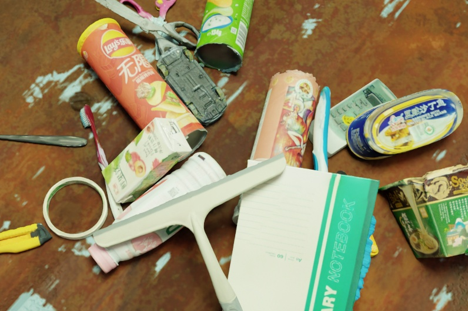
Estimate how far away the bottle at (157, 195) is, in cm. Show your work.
Edges: (97, 265), (219, 164)
True span across the line of sight ≈ 20.3 cm
Apparent span = sqrt((219 - 97)^2 + (265 - 164)^2) = 158 px
Focal length ≈ 540 px
Depth = focal length * true span / apparent span = 540 * 20.3 / 158 = 69.4 cm
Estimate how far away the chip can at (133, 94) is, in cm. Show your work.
Edges: (88, 26), (192, 152)
True span across the line of sight ≈ 22.7 cm
Apparent span = sqrt((192 - 88)^2 + (152 - 26)^2) = 163 px
Depth = focal length * true span / apparent span = 540 * 22.7 / 163 = 75.2 cm
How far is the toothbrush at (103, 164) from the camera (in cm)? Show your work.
Edges: (83, 107), (119, 215)
True span across the line of sight ≈ 15.6 cm
Apparent span = sqrt((119 - 83)^2 + (215 - 107)^2) = 114 px
Depth = focal length * true span / apparent span = 540 * 15.6 / 114 = 73.9 cm
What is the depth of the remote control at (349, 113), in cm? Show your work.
Edges: (328, 155), (393, 93)
True span across the line of sight ≈ 12.7 cm
Apparent span = sqrt((393 - 328)^2 + (155 - 93)^2) = 90 px
Depth = focal length * true span / apparent span = 540 * 12.7 / 90 = 76.2 cm
